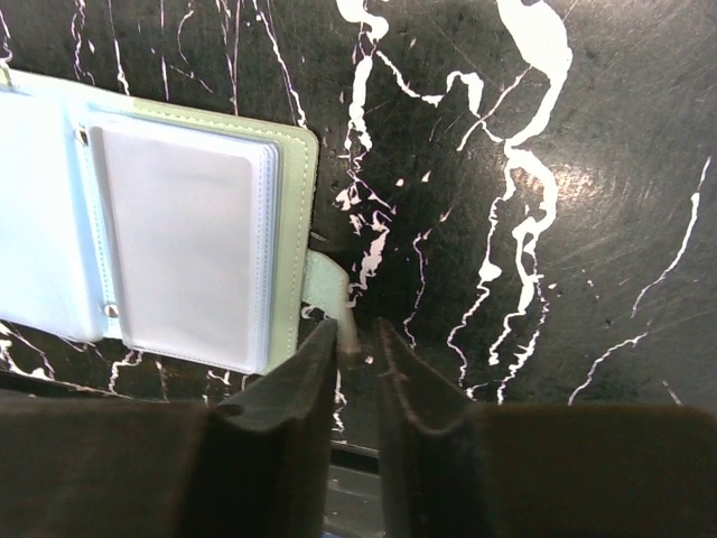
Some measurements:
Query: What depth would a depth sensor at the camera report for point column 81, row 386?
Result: It's 21.6 cm away.
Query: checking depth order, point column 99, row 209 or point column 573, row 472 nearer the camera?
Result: Point column 573, row 472 is the nearer one.
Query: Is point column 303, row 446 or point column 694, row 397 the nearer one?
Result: Closer: point column 303, row 446
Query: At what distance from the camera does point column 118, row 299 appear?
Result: Around 16.9 cm.
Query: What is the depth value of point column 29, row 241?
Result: Point column 29, row 241 sits about 16.3 cm away.
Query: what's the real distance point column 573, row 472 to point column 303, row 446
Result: 3.4 cm or so.
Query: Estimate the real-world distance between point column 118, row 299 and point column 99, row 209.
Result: It's about 3.8 cm.
